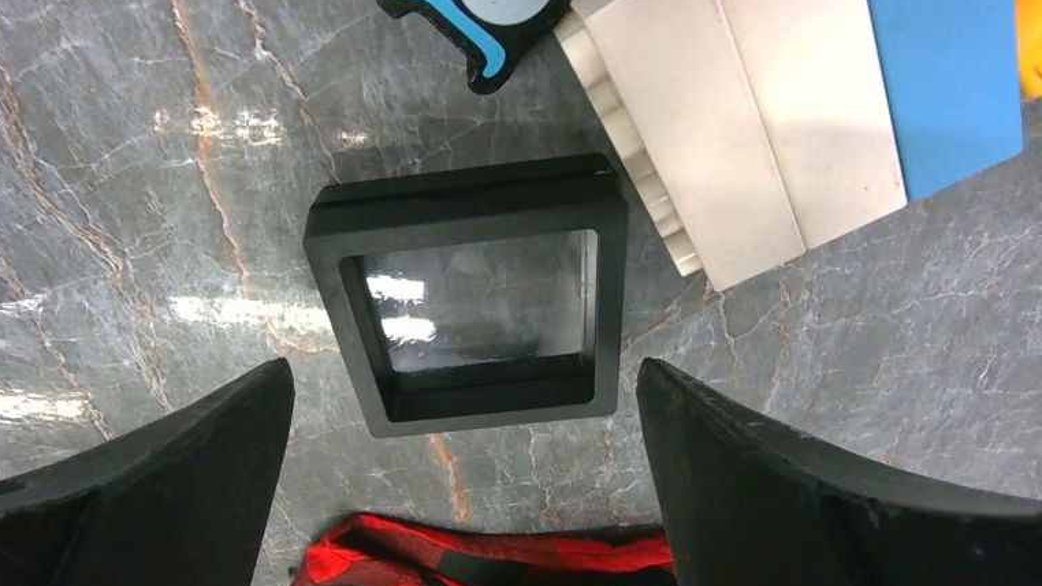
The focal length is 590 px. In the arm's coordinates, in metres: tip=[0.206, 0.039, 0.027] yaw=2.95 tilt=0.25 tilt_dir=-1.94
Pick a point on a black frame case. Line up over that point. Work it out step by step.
Black frame case: at (544, 197)
Going straight down, the gripper lands at: (460, 322)
Offset right in the image ~ 0.018 m
Offset up in the image ~ 0.047 m
Image right, in the arm's axes = (cos(yaw), sin(yaw)) = (cos(2.95), sin(2.95)) = (-0.982, 0.190)
Image up, in the arm's axes = (-sin(yaw), cos(yaw)) = (-0.190, -0.982)
Move = offset right * image right + offset up * image up = 0.018 * (-0.982, 0.190) + 0.047 * (-0.190, -0.982) = (-0.027, -0.043) m
New position = tip + move = (0.206, 0.039) + (-0.027, -0.043) = (0.179, -0.004) m
Length of the move = sqrt((-0.027)**2 + (-0.043)**2) = 0.051 m
Lined up before moving (within 0.02 m)? 0.051 >= 0.02, so no
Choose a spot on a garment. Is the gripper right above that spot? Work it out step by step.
Garment: at (395, 574)
Going straight down, the gripper lands at: (460, 322)
Offset right in the image ~ -0.027 m
Offset up in the image ~ -0.124 m
Image right, in the arm's axes = (cos(yaw), sin(yaw)) = (cos(2.95), sin(2.95)) = (-0.982, 0.190)
Image up, in the arm's axes = (-sin(yaw), cos(yaw)) = (-0.190, -0.982)
Move = offset right * image right + offset up * image up = -0.027 * (-0.982, 0.190) + (-0.124) * (-0.190, -0.982) = (0.050, 0.117) m
New position = tip + move = (0.206, 0.039) + (0.050, 0.117) = (0.256, 0.156) m
Length of the move = sqrt(0.050**2 + 0.117**2) = 0.127 m
Lined up (within 0.02 m)? 0.127 >= 0.02, so no
